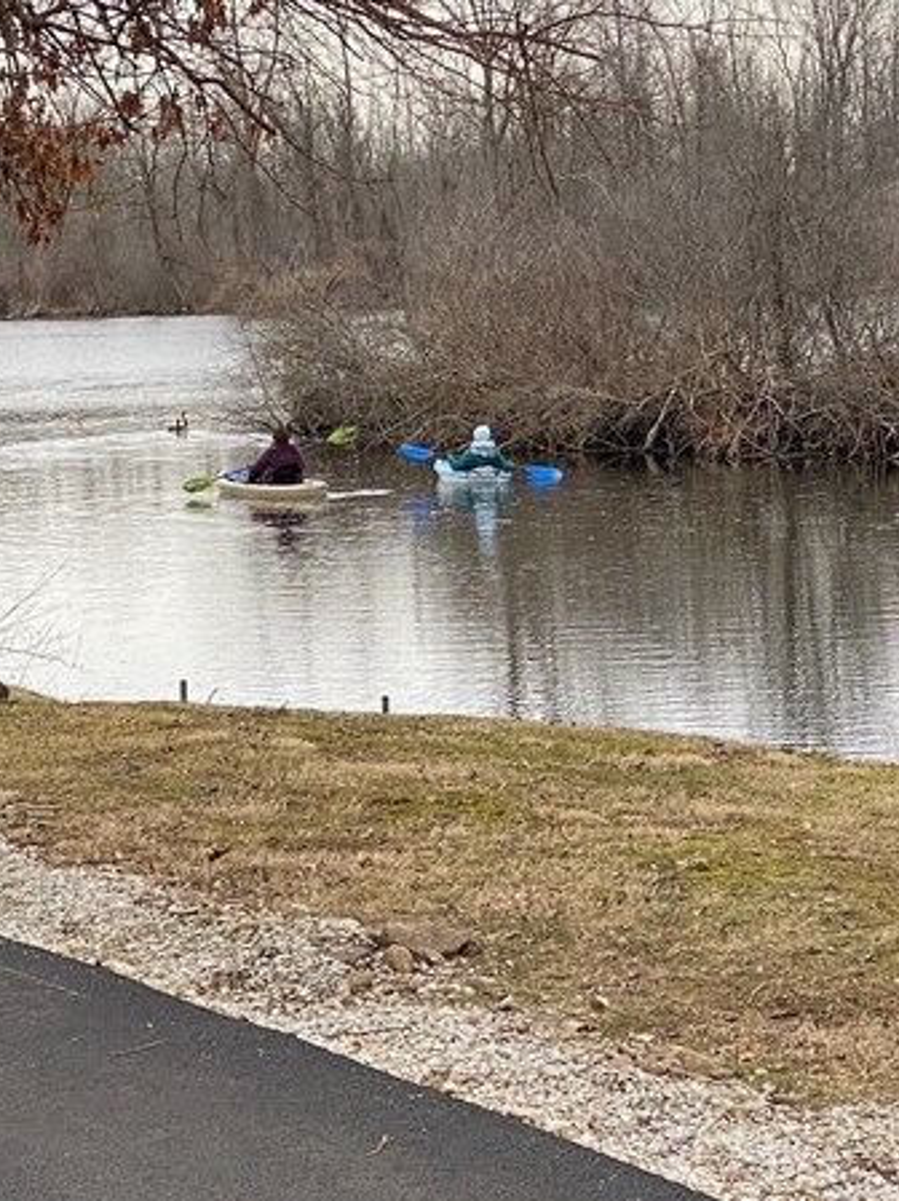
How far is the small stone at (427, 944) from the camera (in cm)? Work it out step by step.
Edges: (379, 937), (476, 945)
Real size ≈ 33.0 cm
Size in pixels = √((476 - 379)² + (945 - 937)²) = 97 px
Focal length ≈ 2330 px
Depth = focal length · real size / size in pixels = 2330 · 33.0 / 97 = 792.7 cm
